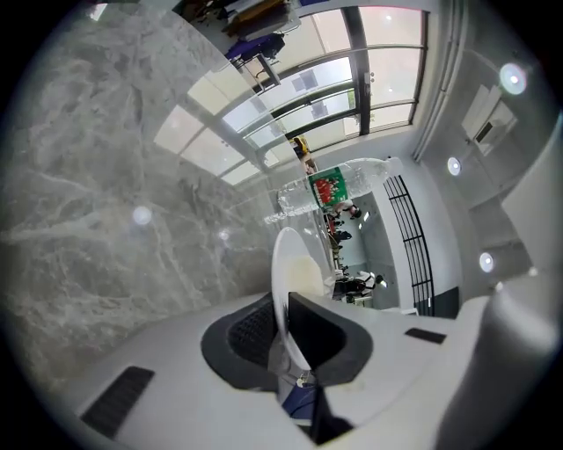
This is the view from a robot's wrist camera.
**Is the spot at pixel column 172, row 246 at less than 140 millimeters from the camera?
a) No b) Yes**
b) Yes

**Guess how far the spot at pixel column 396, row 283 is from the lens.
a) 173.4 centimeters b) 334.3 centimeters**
b) 334.3 centimeters

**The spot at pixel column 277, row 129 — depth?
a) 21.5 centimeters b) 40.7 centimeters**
b) 40.7 centimeters

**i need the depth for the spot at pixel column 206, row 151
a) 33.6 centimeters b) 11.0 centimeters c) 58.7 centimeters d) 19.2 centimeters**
b) 11.0 centimeters

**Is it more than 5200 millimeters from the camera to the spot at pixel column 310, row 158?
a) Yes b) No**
b) No

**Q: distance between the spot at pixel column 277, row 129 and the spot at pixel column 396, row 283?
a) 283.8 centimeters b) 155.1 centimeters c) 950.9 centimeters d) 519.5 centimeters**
d) 519.5 centimeters

